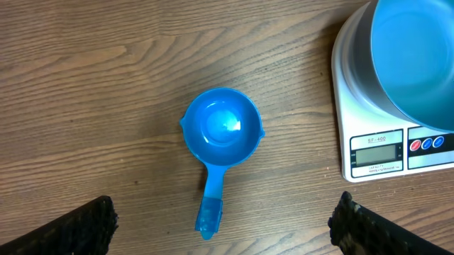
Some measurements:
Operator: If we only count the gripper's forward direction, how far is the small blue scoop at [220, 142] from the fingertips? Reply in plain English.
Robot: Close to 0.189 m.
Operator: If we only count the gripper's forward direction, how far is the blue bowl at [418, 64] from the fingertips? Reply in plain English.
Robot: Close to 0.196 m.
Operator: If we only count the gripper's forward direction, how far is the white scale at [377, 153] from the fingertips? Reply in plain English.
Robot: Close to 0.174 m.
Operator: need to line the fingers up with the blue bowl at [418, 64], which way, left or right? Reply in plain English.
Robot: The blue bowl at [418, 64]? right.
Operator: In the photo, does the white scale at [377, 153] appear to the left of the hand? (Y/N)
Robot: N.
Operator: Sideways adjustment for the small blue scoop at [220, 142]? Reply in plain English.
Robot: I'd say 0.009 m to the left.
